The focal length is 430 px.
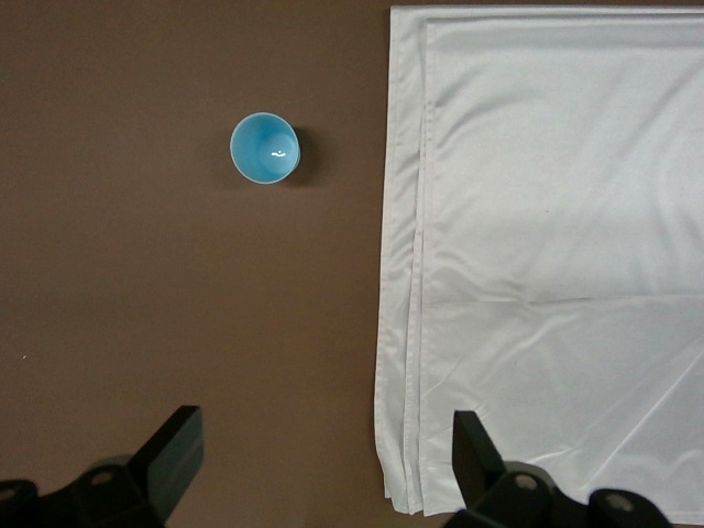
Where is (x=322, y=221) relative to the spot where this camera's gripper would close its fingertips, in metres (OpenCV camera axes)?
(-0.033, -0.124, 0.399)

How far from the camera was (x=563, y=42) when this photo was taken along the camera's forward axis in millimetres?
511

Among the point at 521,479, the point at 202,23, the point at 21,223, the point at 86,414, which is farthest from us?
the point at 86,414

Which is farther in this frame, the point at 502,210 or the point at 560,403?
the point at 560,403

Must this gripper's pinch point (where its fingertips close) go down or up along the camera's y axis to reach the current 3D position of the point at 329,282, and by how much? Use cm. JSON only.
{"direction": "up", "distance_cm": 4.4}

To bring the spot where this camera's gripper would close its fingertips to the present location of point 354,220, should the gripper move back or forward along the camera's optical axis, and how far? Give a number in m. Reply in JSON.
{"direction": "forward", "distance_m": 0.397}

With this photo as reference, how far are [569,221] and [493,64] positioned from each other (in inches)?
8.71

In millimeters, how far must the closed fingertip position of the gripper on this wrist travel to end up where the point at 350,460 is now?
517

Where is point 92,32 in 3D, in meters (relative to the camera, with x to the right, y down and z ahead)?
(-0.325, -0.293, 0.523)

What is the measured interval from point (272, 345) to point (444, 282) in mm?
255

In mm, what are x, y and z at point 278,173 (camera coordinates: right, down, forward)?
(-98, -123, 547)

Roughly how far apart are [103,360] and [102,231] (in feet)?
0.612

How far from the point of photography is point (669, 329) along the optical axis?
578 millimetres

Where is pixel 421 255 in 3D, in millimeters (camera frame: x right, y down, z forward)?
(88, -17, 566)

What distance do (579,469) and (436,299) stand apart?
33.4 cm

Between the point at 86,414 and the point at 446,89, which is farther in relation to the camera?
the point at 86,414

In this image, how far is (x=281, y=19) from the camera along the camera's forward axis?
0.517 meters

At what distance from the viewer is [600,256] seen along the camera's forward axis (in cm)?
56.1

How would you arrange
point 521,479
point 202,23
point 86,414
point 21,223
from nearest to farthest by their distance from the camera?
point 521,479, point 202,23, point 21,223, point 86,414

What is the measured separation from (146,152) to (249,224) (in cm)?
16.1

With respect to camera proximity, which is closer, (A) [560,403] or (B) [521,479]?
(B) [521,479]

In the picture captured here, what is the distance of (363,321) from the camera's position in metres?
0.588

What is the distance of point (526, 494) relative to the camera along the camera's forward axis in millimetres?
100

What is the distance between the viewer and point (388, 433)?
0.616 meters

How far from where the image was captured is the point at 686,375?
0.590 m

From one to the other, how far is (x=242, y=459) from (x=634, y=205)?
0.651 metres

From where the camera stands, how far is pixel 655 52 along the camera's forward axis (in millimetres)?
512
